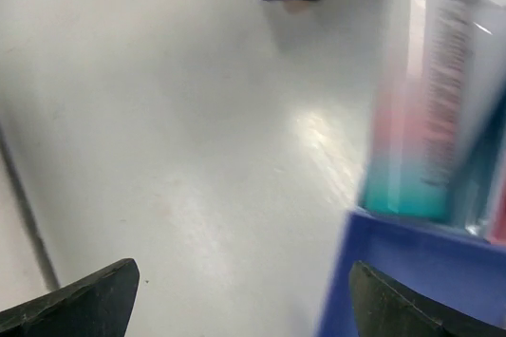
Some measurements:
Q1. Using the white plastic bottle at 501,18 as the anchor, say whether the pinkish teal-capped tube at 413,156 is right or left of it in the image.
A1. left

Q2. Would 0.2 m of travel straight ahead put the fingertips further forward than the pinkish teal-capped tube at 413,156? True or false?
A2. True.

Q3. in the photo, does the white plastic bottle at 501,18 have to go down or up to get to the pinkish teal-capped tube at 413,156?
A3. down

